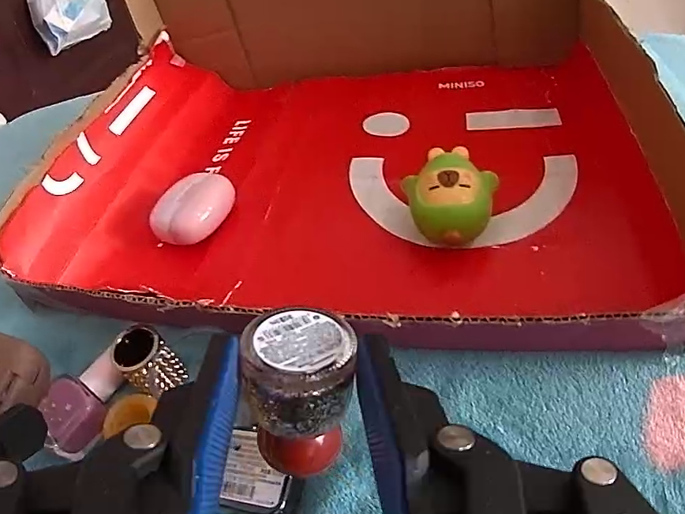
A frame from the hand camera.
Prompt: Given that the cardboard box @ (336, 48) won't move, must the green toy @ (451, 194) go left or right to reach it? Answer in JSON.
Response: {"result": "left"}

Prompt: In camera depth, does carrying the green toy to the cardboard box @ (336, 48) take it farther from the lens or closer to the lens? Answer in JSON.
Response: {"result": "farther"}

Prompt: Looking at the gripper camera image, is the green toy narrower than 3 cm? Answer in JSON.
Response: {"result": false}

Prompt: On the screen, which way vertically is the green toy from the cardboard box @ (336, 48)? Up or down? Answer in JSON.
Response: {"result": "down"}

